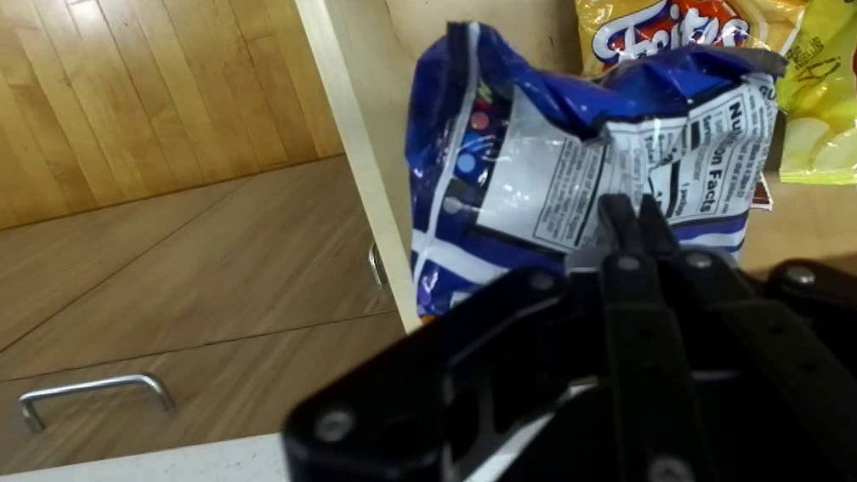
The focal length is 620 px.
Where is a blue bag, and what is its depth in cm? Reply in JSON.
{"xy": [530, 140], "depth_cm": 16.1}
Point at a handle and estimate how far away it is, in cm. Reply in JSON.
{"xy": [141, 378], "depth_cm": 42.6}
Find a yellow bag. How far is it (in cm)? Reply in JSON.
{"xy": [655, 4], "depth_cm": 31.0}
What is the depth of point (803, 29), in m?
0.31
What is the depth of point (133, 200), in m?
1.22
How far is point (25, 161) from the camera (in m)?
1.20
